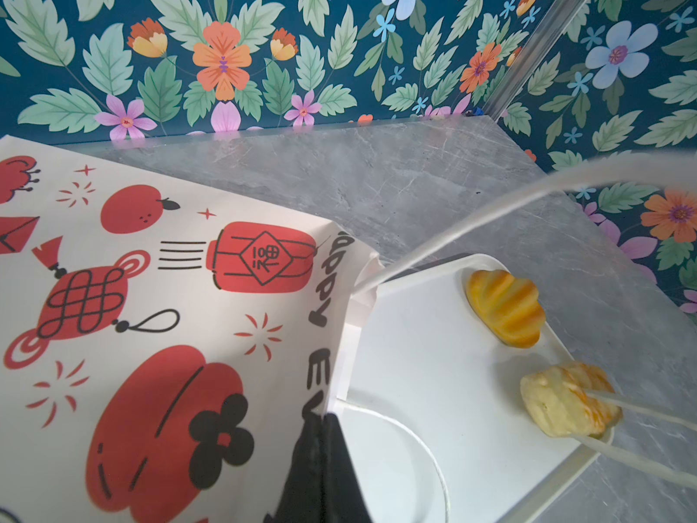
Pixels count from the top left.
Measured from the camera, the long pastry at [561, 403] is 10.8 in away.
As far as I can tell, the ridged roll at [504, 307] is 13.0 in from the camera.
The actual distance between the long pastry at [561, 403] and the spot at pixel [620, 352] is close to 8.2 in.
The distance between the lens and the spot at pixel [191, 243] is 8.0 in.
A string stretched from the spot at pixel [507, 222] to the ridged roll at [504, 307] would measure 7.9 in.
As far as I can tell, the spot at pixel [507, 222] is 19.0 in from the camera.
